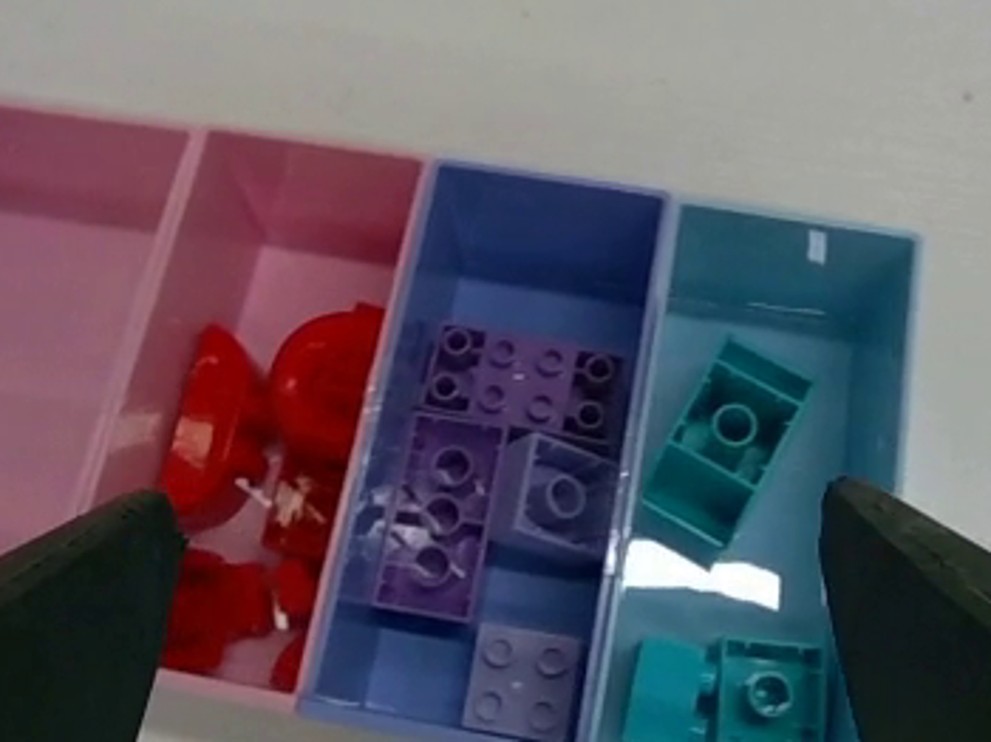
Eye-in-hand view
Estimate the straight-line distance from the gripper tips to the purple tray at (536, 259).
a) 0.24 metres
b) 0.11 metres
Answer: a
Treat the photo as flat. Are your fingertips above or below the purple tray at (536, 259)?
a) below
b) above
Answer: a
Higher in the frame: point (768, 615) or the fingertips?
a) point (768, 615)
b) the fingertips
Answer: b
